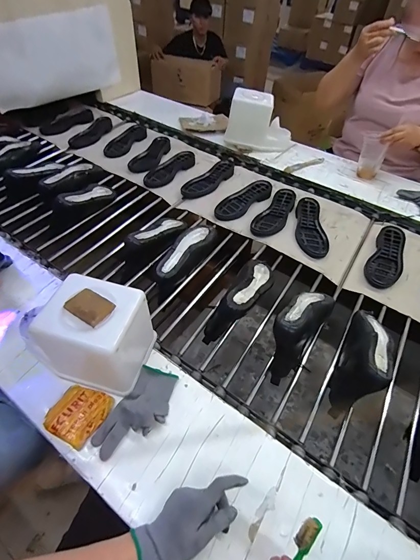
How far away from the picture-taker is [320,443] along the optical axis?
0.705m

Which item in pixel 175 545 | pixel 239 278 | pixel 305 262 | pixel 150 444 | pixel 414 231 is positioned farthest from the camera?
pixel 414 231

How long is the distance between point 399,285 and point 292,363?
41.5 cm

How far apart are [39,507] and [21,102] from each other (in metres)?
1.526

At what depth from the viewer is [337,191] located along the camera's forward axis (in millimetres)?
1088

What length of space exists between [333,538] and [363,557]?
0.042 meters

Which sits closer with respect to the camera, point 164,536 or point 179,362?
point 164,536

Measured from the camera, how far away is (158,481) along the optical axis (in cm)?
48.5

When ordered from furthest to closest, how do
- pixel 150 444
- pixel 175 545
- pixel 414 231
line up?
pixel 414 231 > pixel 150 444 > pixel 175 545

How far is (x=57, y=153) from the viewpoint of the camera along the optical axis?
1.238 m

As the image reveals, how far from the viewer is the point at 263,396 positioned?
76.9 centimetres

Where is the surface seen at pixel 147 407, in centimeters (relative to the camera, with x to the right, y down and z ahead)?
(-10.6, 21.8, 52.3)

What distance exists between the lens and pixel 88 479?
47.8 centimetres

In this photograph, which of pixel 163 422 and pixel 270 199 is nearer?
pixel 163 422

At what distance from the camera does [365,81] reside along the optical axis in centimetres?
114.8

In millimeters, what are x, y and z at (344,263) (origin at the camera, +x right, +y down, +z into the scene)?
(385, -46, 876)

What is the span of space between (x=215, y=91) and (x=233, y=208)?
1.816 m

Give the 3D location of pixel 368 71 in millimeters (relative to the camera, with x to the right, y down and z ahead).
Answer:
(586, -770, 1130)

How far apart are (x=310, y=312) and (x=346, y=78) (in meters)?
0.915

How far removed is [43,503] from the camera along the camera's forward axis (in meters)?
1.084

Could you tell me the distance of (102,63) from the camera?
1.381 metres

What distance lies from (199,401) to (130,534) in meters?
0.213
